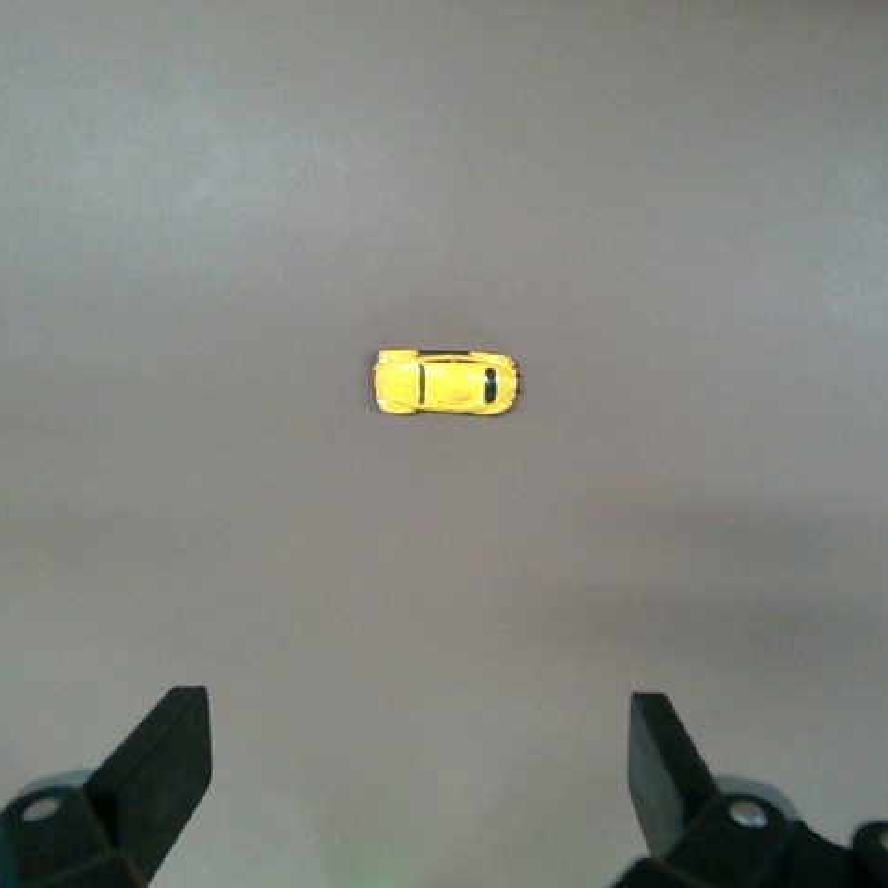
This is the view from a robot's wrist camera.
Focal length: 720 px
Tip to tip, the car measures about 4.2 inches.
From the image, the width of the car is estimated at 1.8 inches.
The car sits 20.3 inches from the camera.
